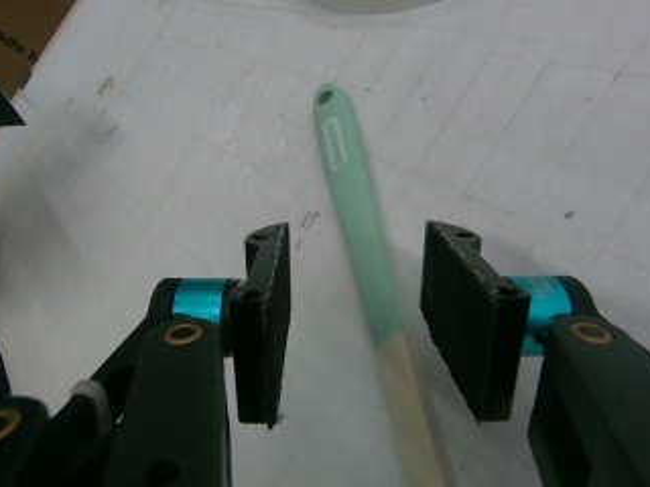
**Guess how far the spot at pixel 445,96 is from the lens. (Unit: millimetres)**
150 mm

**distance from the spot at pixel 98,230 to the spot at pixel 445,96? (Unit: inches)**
7.7 in

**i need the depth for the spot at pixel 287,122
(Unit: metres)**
0.189 m

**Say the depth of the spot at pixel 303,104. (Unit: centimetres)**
18.8 cm

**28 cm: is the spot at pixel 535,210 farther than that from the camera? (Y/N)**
N

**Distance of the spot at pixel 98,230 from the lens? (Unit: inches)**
9.6 in

